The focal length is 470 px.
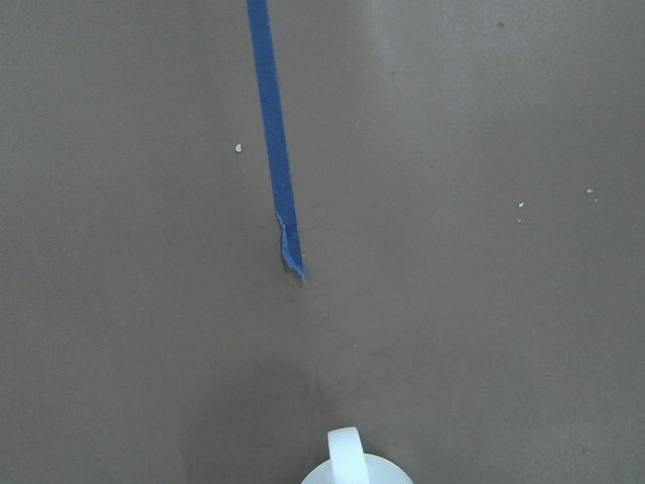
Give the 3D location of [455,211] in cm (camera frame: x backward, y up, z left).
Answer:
(-23.8, 1.7, -6.8)

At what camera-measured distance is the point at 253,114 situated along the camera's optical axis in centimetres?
23.5

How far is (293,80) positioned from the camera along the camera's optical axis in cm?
23.5

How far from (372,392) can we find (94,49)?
221 millimetres

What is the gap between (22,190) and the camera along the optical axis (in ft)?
0.76

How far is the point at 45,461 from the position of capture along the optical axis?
9.11 inches

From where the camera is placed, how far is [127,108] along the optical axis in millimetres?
233

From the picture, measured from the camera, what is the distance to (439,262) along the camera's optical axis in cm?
23.8

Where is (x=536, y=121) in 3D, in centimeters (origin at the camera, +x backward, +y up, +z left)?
(-24.0, 6.3, -11.0)

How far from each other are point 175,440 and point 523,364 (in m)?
0.18

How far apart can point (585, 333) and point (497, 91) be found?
132 mm

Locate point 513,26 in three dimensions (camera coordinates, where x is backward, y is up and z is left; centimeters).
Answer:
(-23.9, 11.1, -9.8)

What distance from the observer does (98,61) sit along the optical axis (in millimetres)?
232

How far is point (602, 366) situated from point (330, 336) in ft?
0.47

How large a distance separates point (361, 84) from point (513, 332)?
148mm

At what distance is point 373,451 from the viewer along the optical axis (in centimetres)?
23.7

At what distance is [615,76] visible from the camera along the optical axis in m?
0.24

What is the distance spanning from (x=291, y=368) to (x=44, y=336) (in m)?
0.12
